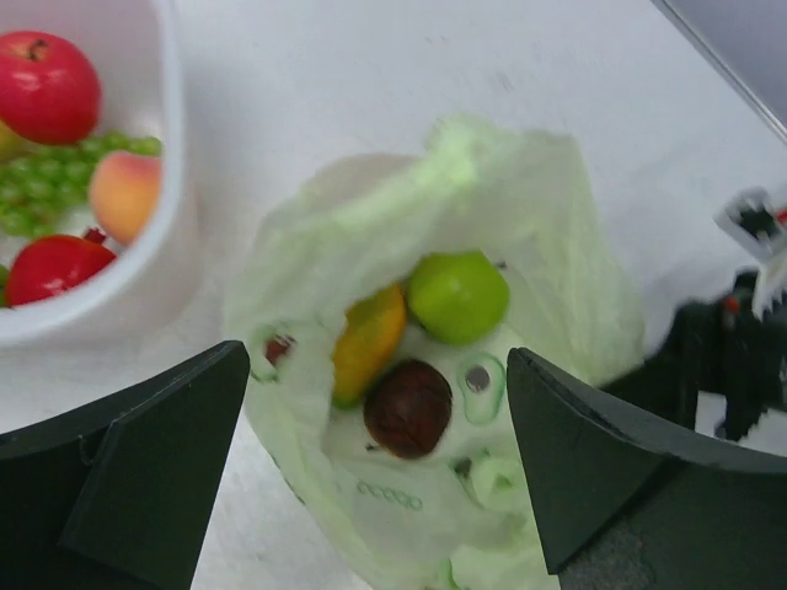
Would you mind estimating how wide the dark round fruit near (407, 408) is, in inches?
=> 2.7
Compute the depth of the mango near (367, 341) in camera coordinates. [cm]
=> 34.7
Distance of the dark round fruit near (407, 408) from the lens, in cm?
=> 33.9
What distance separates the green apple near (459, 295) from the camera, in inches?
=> 13.8
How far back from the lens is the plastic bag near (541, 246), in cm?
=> 33.4
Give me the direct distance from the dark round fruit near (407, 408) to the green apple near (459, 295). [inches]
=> 3.5
